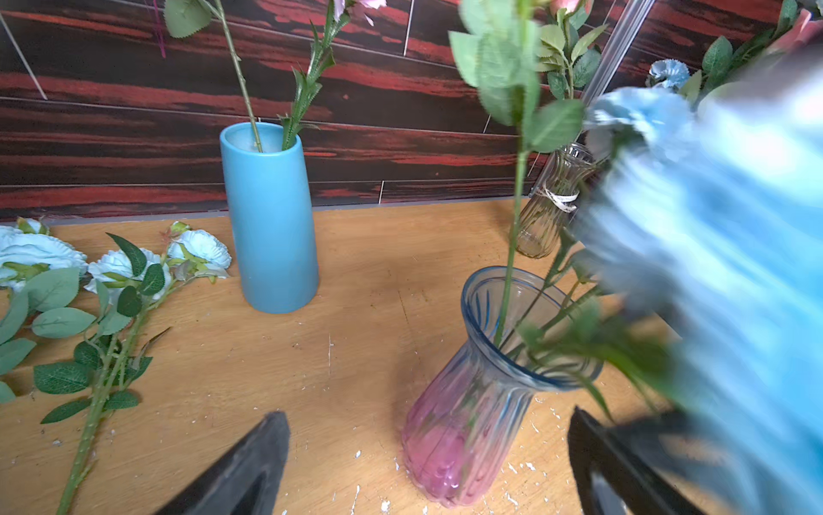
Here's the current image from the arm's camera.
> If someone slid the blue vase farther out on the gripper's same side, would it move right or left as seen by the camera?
left
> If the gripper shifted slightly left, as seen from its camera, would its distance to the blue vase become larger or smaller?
smaller
